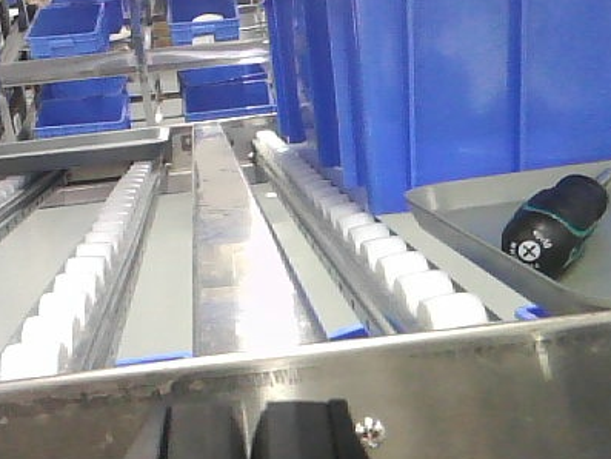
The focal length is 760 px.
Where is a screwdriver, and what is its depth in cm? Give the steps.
Location: (547, 233)
Endpoints: (531, 196), (593, 230)
Apparent size = √((593 - 531)² + (230 - 196)²) = 71 px
Physical size ≈ 2.8 cm
Distance = focal length × physical size / apparent size = 760 × 2.8 / 71 = 30.0 cm
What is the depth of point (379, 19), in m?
0.429
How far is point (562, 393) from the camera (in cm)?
20.3
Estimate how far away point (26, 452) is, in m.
0.196
